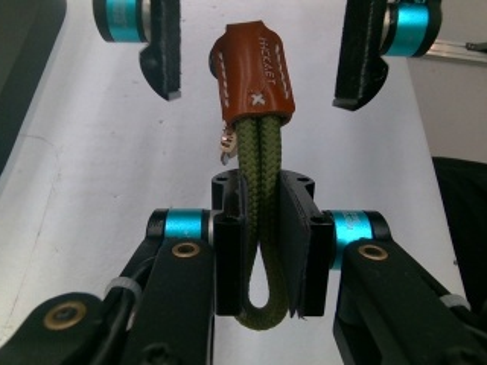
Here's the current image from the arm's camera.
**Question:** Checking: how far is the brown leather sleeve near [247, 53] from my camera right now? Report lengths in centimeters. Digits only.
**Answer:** 9.1

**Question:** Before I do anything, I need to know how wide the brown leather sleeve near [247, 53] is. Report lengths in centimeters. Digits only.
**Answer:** 1.9

